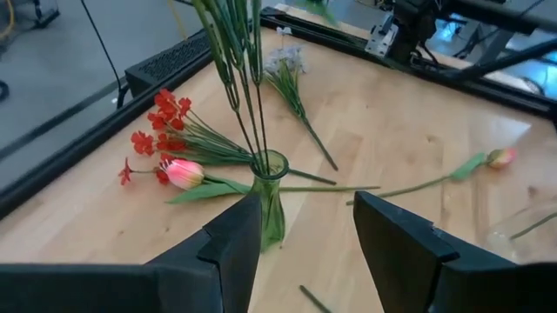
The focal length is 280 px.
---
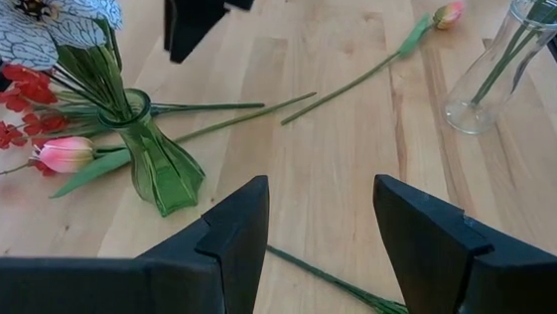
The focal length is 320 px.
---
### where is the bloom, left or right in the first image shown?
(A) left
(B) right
B

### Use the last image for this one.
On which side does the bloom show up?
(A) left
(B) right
A

